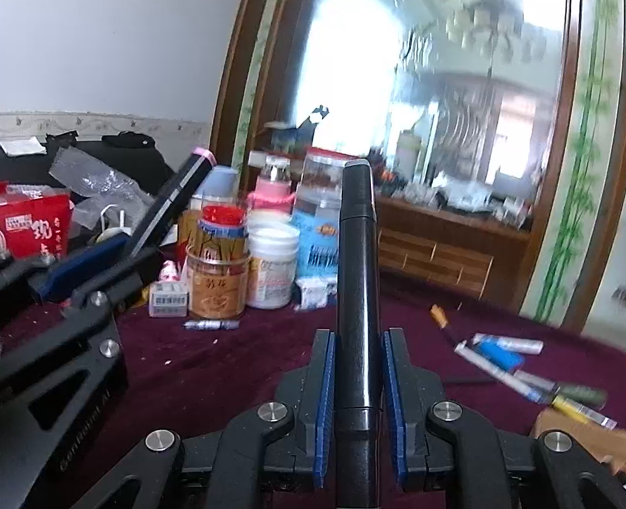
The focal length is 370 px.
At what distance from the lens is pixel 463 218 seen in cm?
115.7

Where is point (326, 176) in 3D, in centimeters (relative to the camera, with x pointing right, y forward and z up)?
(1.9, 54.6, 11.8)

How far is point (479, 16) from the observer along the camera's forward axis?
1112mm

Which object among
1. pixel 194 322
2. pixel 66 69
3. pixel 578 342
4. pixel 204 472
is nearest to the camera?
pixel 204 472

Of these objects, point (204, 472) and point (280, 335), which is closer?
point (204, 472)

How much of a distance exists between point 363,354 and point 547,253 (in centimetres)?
134.6

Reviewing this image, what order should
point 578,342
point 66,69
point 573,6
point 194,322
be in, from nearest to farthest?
1. point 194,322
2. point 578,342
3. point 573,6
4. point 66,69

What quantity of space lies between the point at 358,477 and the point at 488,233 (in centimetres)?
118.2

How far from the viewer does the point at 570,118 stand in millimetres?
932

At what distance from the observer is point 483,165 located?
4.061ft

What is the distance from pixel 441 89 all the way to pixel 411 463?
146.6 cm

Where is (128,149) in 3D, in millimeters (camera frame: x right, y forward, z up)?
(-790, 1365, 434)

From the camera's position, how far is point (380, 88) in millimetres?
1398

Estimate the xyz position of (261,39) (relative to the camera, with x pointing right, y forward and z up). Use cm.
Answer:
(-28.6, 161.2, 107.3)

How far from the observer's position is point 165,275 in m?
0.508

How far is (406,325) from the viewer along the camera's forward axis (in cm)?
52.4

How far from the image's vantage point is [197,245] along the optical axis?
0.427 m

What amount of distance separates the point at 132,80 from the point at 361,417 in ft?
5.739

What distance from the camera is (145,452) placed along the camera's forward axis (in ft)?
0.215

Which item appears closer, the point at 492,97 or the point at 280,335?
the point at 280,335

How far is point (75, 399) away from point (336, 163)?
0.495m

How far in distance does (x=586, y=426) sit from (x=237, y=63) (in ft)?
6.158
